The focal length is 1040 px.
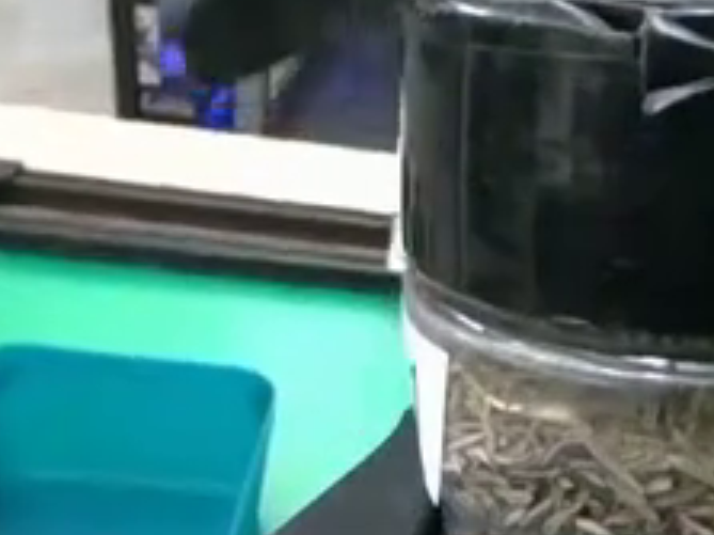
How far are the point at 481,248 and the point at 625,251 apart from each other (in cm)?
1.0

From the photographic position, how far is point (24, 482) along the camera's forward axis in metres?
0.486

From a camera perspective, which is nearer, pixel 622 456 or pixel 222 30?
pixel 622 456

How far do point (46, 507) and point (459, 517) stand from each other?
1.422ft

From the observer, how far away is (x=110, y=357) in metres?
0.464

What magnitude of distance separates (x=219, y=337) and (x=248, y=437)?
0.127 m

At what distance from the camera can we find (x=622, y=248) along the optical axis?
62 mm

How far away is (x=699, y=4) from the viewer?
0.058 meters

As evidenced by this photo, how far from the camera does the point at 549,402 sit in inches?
2.66

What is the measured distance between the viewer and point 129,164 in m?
0.738

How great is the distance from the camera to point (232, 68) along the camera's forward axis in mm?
128

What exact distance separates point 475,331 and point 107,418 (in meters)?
0.425

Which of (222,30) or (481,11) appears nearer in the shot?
(481,11)

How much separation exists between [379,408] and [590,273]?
19.24 inches

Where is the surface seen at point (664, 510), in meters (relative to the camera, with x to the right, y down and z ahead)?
(0.020, 0.016, 0.065)

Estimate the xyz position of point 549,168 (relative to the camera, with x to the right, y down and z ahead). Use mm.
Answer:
(12, -6, 63)

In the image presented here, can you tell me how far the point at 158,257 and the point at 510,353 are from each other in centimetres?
58.4

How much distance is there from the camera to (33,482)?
48.7cm

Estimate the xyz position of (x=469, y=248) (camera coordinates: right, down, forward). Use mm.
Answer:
(8, -1, 70)

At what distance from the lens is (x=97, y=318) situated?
0.598m
